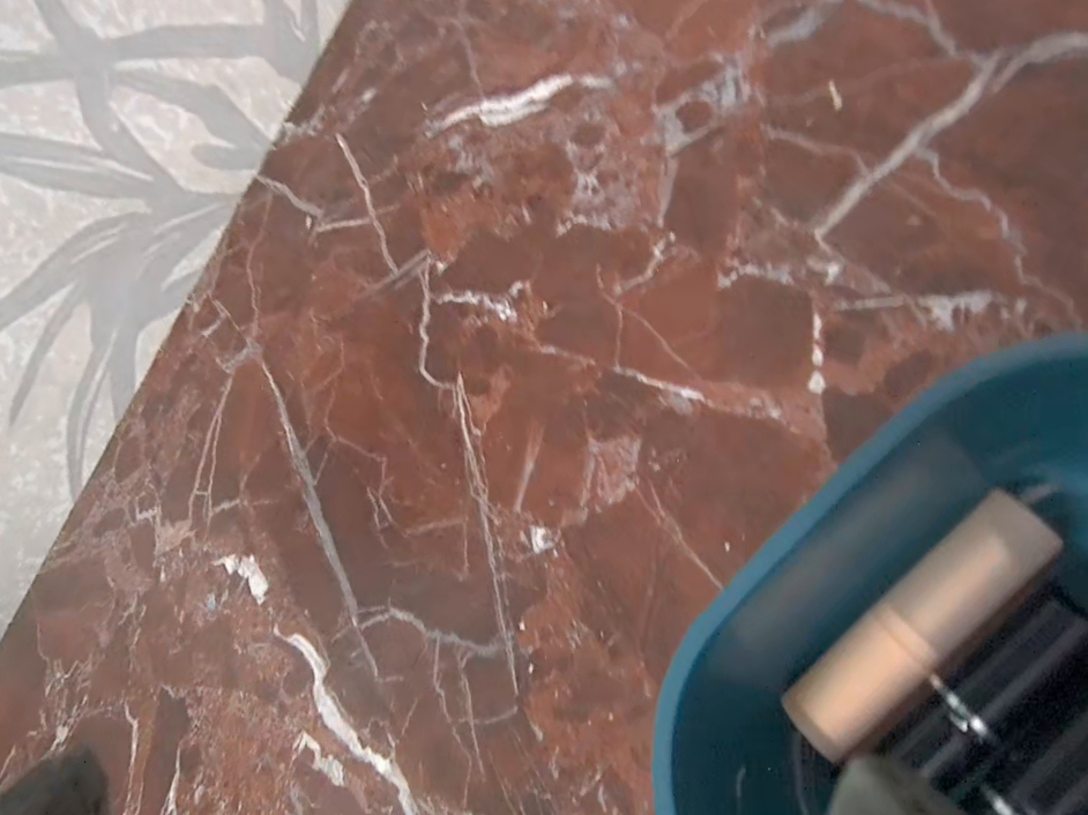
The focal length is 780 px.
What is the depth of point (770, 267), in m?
0.299
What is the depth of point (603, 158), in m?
0.372
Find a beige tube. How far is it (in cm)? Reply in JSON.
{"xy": [975, 572], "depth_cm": 20.9}
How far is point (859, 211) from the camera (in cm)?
28.5
